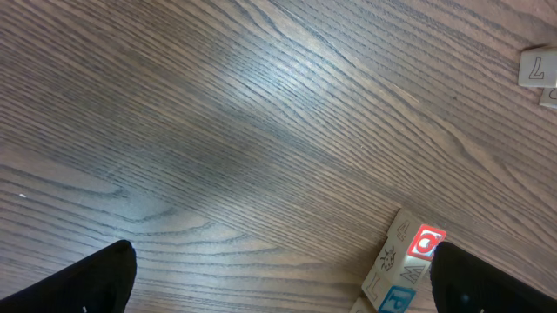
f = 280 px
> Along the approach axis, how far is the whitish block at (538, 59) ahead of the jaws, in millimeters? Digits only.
170
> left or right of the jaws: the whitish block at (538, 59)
right
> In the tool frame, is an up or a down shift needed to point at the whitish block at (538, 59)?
up
